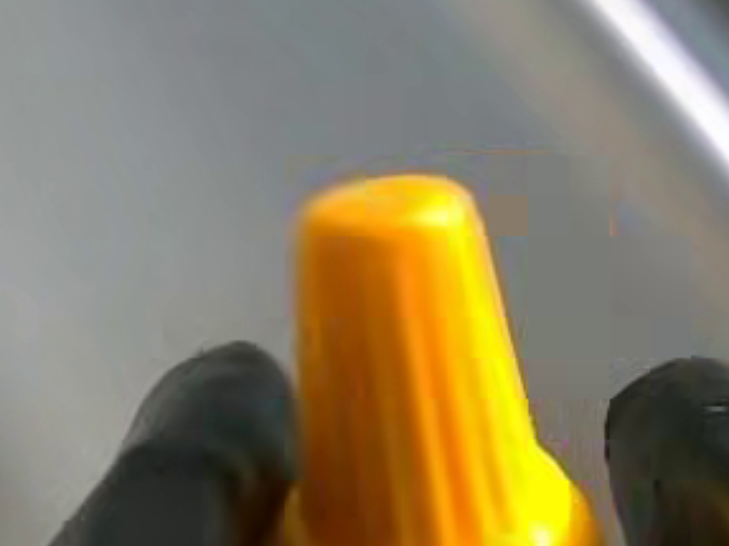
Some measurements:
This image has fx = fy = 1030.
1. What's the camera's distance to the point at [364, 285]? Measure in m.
0.07 meters
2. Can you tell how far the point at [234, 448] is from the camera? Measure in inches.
3 inches
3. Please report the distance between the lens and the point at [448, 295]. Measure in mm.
72 millimeters
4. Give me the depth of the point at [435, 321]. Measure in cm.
7 centimeters
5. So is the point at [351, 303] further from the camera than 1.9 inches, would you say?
Yes
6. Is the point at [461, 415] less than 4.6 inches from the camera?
Yes
